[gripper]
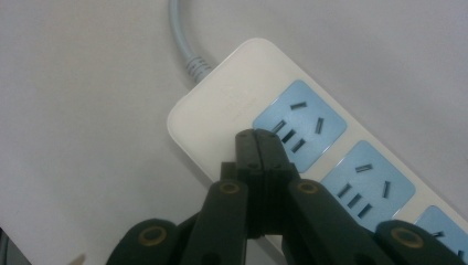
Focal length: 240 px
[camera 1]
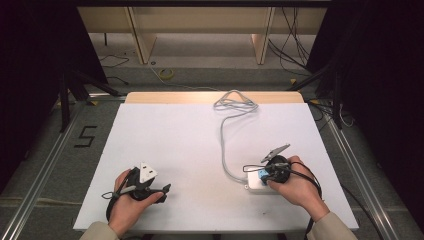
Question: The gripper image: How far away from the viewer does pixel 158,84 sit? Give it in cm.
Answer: 14.8 cm

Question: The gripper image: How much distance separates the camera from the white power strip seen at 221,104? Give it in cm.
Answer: 11.7 cm

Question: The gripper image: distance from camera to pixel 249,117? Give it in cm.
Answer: 11.6 cm

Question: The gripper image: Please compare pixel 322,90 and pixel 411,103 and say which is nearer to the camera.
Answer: Pixel 322,90

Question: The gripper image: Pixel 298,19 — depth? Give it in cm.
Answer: 15.1 cm

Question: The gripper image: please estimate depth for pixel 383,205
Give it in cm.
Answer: 10.8 cm

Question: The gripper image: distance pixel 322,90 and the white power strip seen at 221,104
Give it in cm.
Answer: 5.0 cm

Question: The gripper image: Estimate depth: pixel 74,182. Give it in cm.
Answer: 14.1 cm

